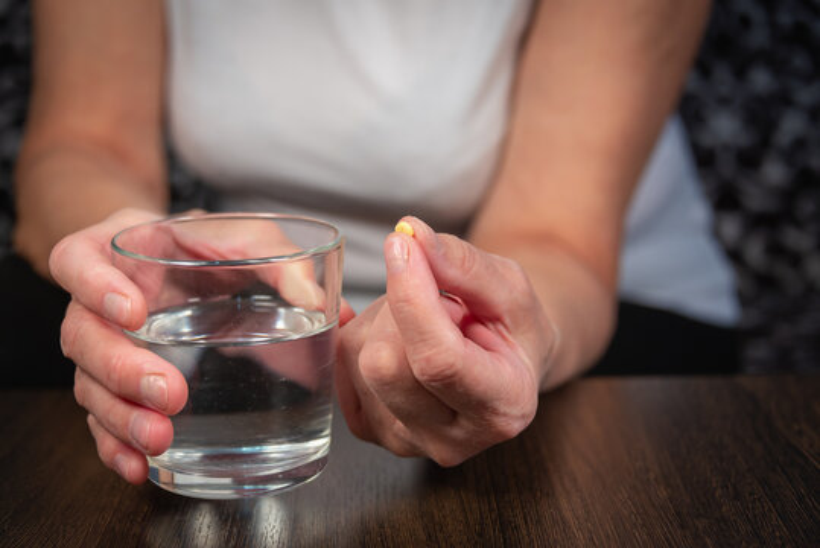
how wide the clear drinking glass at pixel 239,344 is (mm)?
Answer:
That'd be about 69 millimetres.
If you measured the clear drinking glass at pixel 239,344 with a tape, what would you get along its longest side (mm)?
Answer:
About 99 millimetres.
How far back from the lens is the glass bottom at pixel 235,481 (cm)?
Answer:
Somewhere near 45.4 centimetres.
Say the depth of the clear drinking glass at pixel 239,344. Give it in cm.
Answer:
It's 44.0 centimetres away.
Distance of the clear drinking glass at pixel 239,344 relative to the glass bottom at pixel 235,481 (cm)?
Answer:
I get 5.1 centimetres.
